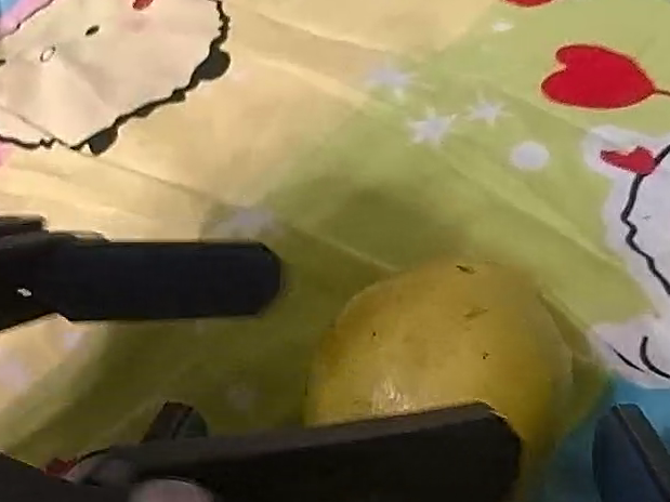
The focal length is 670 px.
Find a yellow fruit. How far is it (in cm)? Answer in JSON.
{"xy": [448, 330], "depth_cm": 11.9}
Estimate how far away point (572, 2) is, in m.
0.27
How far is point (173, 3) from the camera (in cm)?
30.8
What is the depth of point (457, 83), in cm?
24.2
